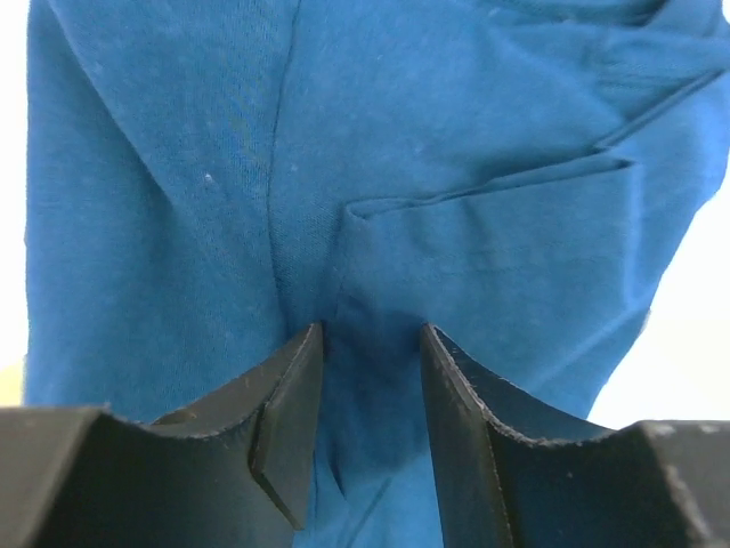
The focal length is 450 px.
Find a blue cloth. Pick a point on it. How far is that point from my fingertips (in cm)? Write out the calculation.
Where the fingertips would meet: pixel (369, 335), depth ≈ 14.9 cm
Blue cloth: pixel (491, 170), depth ≈ 15.0 cm
Forward = object depth - fingertip depth = 15.0 - 14.9 = 0.1 cm
Right of the fingertips ≈ 4.0 cm
Down from the fingertips ≈ -5.5 cm
Distance = √(forward² + right² + down²) = √(0.1² + 4.0² + (-5.5)²) = 6.8 cm
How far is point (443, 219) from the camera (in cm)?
14.5
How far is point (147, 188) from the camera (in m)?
0.125
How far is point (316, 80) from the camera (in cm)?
13.2
